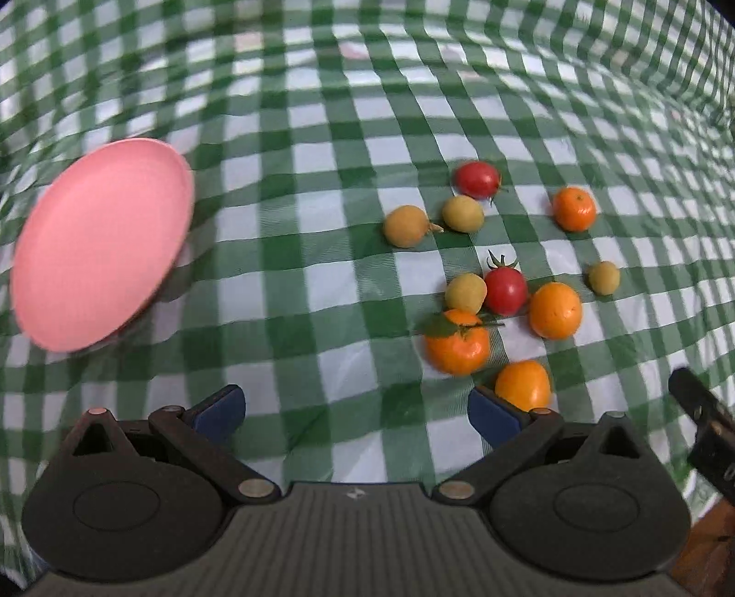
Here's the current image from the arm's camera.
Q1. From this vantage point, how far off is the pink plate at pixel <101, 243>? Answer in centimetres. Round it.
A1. Roughly 22cm.

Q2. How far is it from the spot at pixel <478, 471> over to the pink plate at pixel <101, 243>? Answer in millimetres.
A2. Approximately 304mm.

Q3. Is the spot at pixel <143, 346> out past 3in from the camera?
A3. yes

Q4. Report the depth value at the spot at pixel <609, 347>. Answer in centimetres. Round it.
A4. Approximately 21cm.

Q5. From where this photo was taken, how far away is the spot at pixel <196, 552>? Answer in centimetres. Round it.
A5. Its depth is about 4cm.

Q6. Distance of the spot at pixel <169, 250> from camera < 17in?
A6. yes

